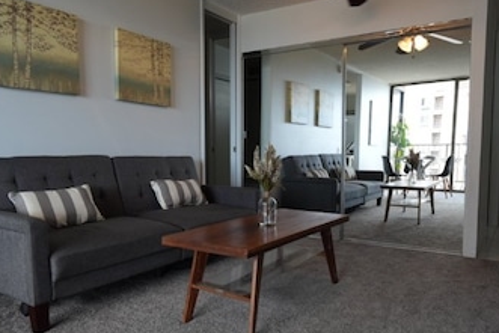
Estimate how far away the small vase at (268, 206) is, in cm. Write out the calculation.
Edge pixels: (269, 191), (268, 226)
True span ~ 21.8 cm
Span in the image = sqrt((269 - 268)**2 + (226 - 191)**2) = 35 px
Focal length ~ 420 px
Depth = focal length * true span / span in the image = 420 * 21.8 / 35 = 261.6 cm
